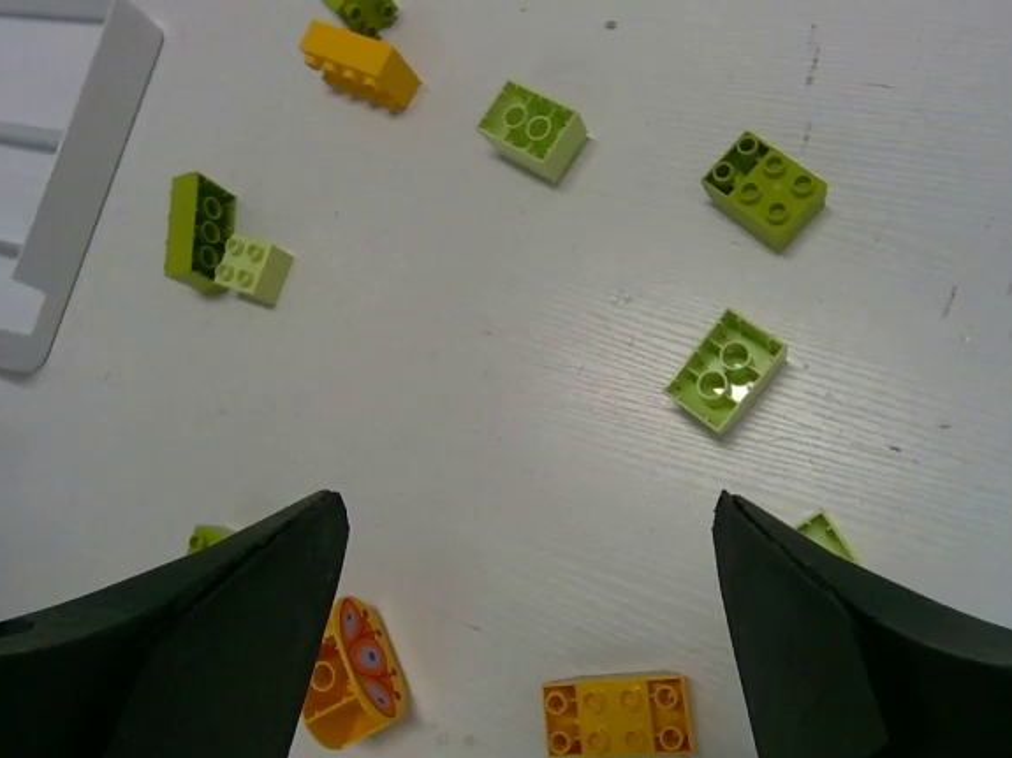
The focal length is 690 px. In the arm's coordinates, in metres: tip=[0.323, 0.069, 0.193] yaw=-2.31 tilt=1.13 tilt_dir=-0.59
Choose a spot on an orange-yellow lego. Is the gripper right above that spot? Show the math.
Orange-yellow lego: pixel (359, 65)
Where the gripper would land: (663, 552)
Error right in the picture ≈ -0.155 m
Error up in the picture ≈ 0.266 m
Picture right, in the arm's axes = (cos(yaw), sin(yaw)) = (cos(-2.31), sin(-2.31)) = (-0.674, -0.739)
Picture up, in the arm's axes = (-sin(yaw), cos(yaw)) = (0.739, -0.674)
Move = error right × picture right + error up × picture up = -0.155 × (-0.674, -0.739) + 0.266 × (0.739, -0.674) = (0.301, -0.065) m
Goal = tip + move = (0.323, 0.069) + (0.301, -0.065) = (0.624, 0.004) m
Distance to move = √(0.301² + (-0.065)²) = 0.308 m
Lined up (within 0.02 m)? 0.308 ≥ 0.02, so no
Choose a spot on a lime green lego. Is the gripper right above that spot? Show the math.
Lime green lego: pixel (755, 183)
Where the gripper would land: (663, 552)
Error right in the picture ≈ 0.051 m
Error up in the picture ≈ 0.160 m
Picture right, in the arm's axes = (cos(yaw), sin(yaw)) = (cos(-2.31), sin(-2.31)) = (-0.674, -0.739)
Picture up, in the arm's axes = (-sin(yaw), cos(yaw)) = (0.739, -0.674)
Move = error right × picture right + error up × picture up = 0.051 × (-0.674, -0.739) + 0.160 × (0.739, -0.674) = (0.084, -0.146) m
Goal = tip + move = (0.323, 0.069) + (0.084, -0.146) = (0.407, -0.077) m
Distance to move = √(0.084² + (-0.146)²) = 0.168 m
Lined up (within 0.02 m)? 0.168 ≥ 0.02, so no
